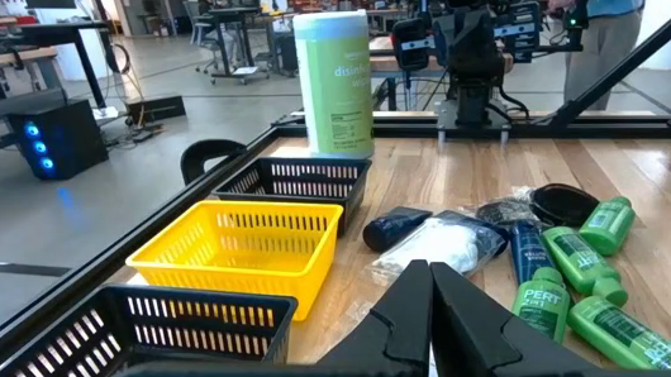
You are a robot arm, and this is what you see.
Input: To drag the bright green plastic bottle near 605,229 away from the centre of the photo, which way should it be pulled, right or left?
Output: Right.
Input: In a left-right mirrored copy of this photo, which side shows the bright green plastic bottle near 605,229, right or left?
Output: Left.
